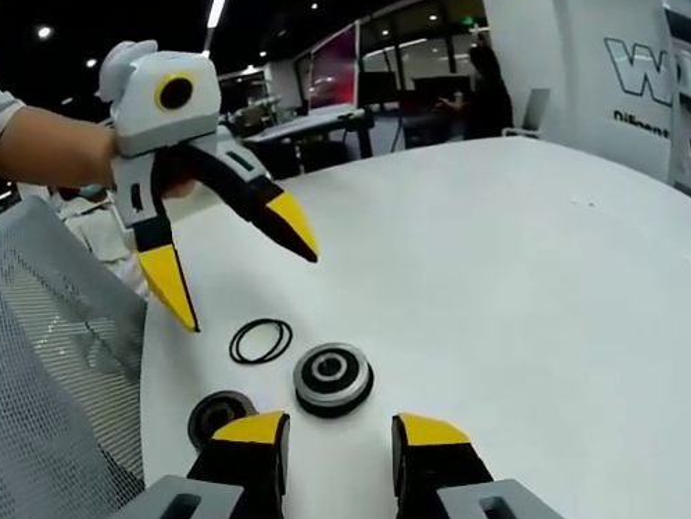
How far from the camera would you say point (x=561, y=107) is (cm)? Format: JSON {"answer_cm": 129.8}
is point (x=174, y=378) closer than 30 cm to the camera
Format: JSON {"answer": true}
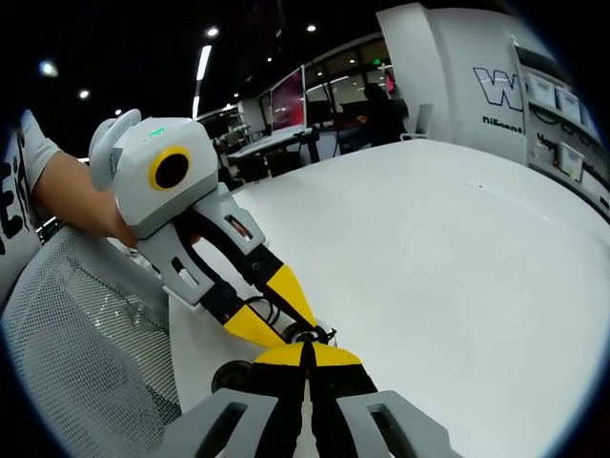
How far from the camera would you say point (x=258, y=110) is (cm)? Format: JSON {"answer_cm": 362.9}
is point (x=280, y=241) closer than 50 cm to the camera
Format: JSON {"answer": true}
